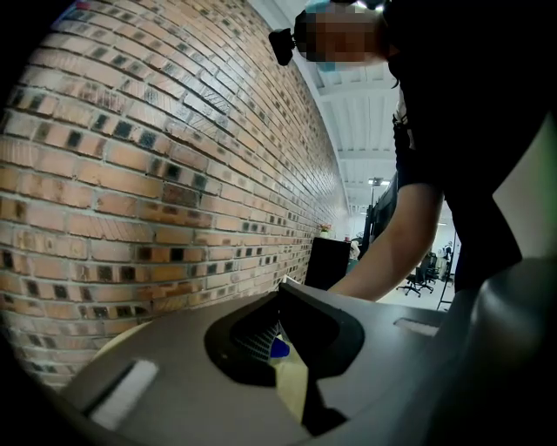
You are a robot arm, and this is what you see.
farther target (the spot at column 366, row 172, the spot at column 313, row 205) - the spot at column 366, row 172
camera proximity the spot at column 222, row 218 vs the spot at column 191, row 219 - the spot at column 191, row 219
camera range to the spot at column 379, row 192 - 11.0 ft
